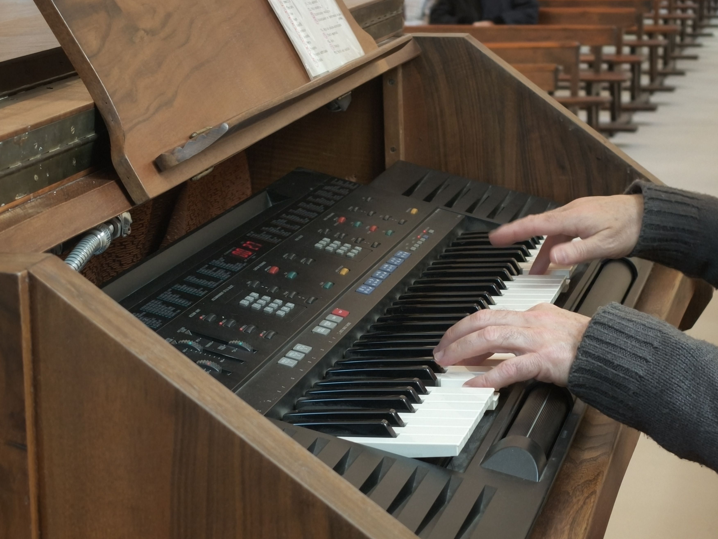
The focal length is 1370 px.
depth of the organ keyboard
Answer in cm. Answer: 124.3 cm
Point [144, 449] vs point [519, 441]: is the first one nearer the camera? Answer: Yes
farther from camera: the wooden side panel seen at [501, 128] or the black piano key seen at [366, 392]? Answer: The wooden side panel
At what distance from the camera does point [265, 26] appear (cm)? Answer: 131.1 cm
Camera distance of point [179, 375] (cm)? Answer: 89.1 cm
